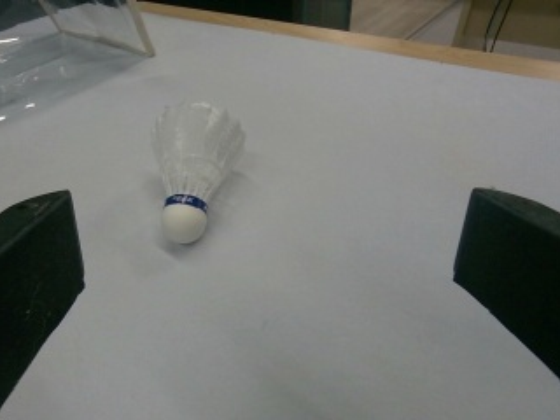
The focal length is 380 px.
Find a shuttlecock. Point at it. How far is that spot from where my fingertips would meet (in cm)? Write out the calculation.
Where the fingertips would meet: at (270, 231), depth ≈ 11.2 cm
Shuttlecock: at (196, 133), depth ≈ 22.9 cm
Forward = object depth - fingertip depth = 22.9 - 11.2 = 11.7 cm
Right of the fingertips ≈ -3.5 cm
Down from the fingertips ≈ -5.2 cm
Total distance = √(forward² + right² + down²) = √(11.7² + (-3.5)² + (-5.2)²) = 13.3 cm
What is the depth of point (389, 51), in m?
0.458
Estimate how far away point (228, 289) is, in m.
0.198
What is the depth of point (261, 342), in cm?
17.6
